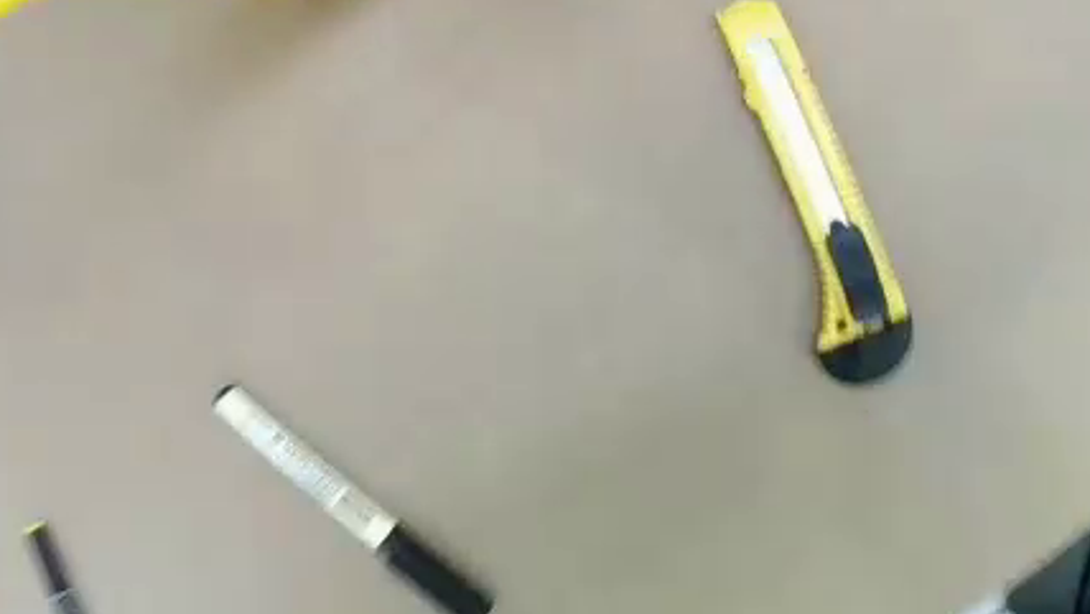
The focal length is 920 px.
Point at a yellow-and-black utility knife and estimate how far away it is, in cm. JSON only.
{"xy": [864, 322], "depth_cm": 32.4}
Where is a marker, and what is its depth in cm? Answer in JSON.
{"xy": [401, 549], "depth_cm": 34.9}
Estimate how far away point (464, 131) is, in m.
0.328
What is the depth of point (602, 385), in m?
0.342
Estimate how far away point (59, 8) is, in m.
0.322
